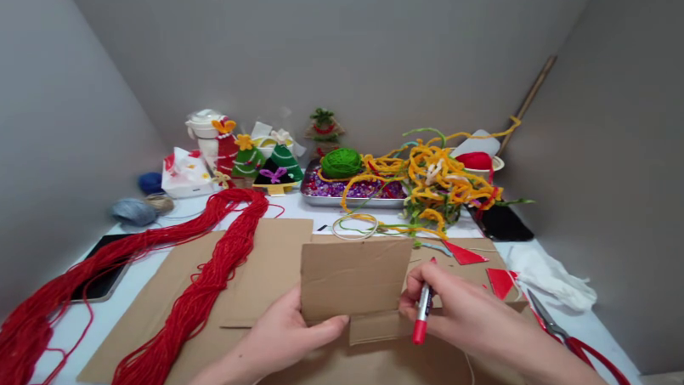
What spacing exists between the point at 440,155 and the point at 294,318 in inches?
16.13

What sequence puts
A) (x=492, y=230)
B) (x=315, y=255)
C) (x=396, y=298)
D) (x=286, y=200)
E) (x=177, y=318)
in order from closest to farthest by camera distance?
(x=315, y=255), (x=396, y=298), (x=177, y=318), (x=492, y=230), (x=286, y=200)

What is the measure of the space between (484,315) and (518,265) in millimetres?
283

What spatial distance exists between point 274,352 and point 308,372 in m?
0.110

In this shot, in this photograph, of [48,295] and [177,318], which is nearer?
[177,318]

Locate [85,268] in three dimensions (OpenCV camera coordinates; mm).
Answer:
(-377, 146, 358)

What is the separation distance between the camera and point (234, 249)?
1.287 ft

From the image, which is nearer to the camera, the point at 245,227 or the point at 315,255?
the point at 315,255

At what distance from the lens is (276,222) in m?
0.484

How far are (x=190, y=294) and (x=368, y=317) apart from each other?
0.775 feet

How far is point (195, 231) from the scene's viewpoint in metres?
0.451

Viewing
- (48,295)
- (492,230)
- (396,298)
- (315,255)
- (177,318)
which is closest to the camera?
(315,255)

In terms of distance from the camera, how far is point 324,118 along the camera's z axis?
0.583 metres

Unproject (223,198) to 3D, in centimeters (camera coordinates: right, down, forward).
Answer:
(-24.6, 1.7, 54.8)

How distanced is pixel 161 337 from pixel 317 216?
34.2cm

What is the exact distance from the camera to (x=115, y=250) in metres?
0.389

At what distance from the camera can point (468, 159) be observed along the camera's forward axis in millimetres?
562

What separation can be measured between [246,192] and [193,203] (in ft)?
0.395

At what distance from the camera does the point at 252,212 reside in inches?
19.72

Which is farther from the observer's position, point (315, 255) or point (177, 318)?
point (177, 318)

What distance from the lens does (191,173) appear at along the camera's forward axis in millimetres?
558

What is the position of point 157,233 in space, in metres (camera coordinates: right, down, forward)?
(-0.315, 0.092, 0.432)

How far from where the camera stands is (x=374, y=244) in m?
0.225
